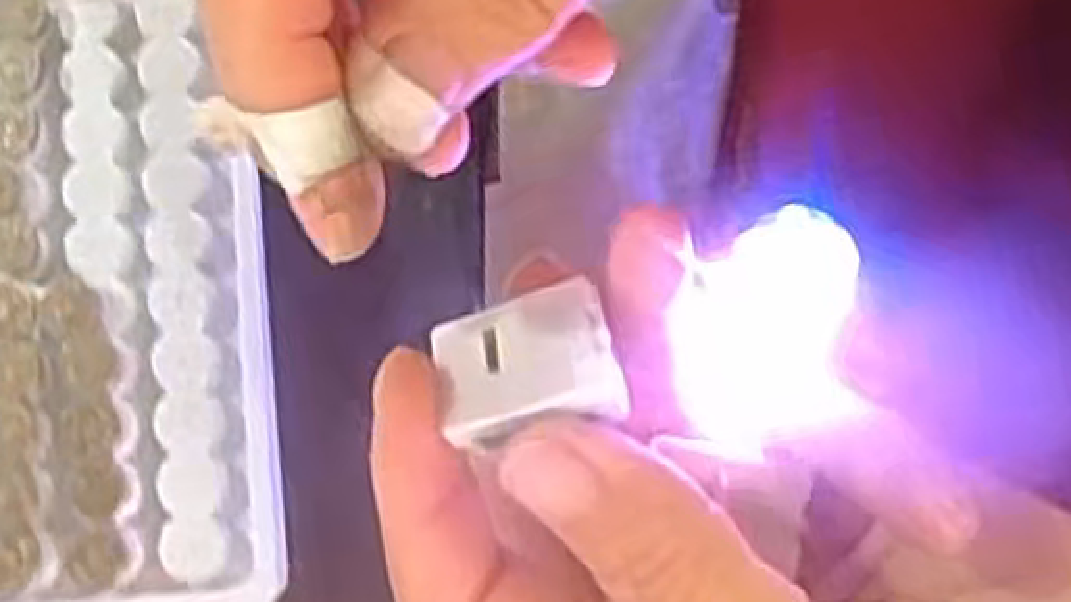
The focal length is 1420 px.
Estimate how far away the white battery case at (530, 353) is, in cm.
21.3
